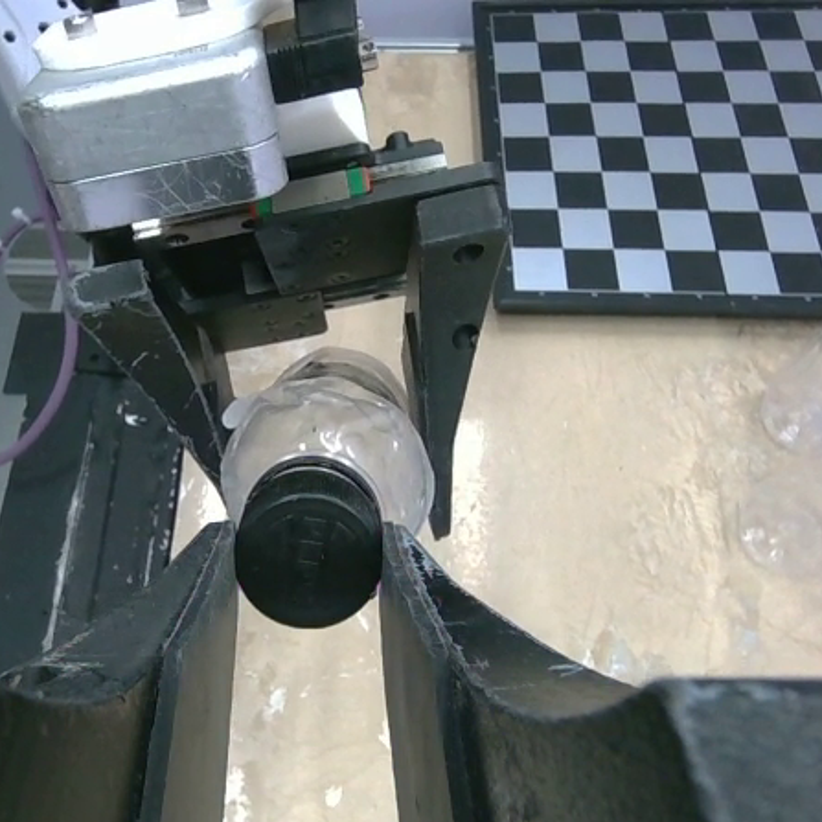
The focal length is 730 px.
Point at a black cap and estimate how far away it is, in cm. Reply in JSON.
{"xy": [309, 532], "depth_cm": 14.1}
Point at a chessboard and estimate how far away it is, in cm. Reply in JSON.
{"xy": [694, 155], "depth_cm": 53.5}
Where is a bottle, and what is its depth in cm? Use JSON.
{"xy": [326, 460], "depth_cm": 16.3}
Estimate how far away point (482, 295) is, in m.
0.188
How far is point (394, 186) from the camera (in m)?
0.171
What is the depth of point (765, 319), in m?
0.501
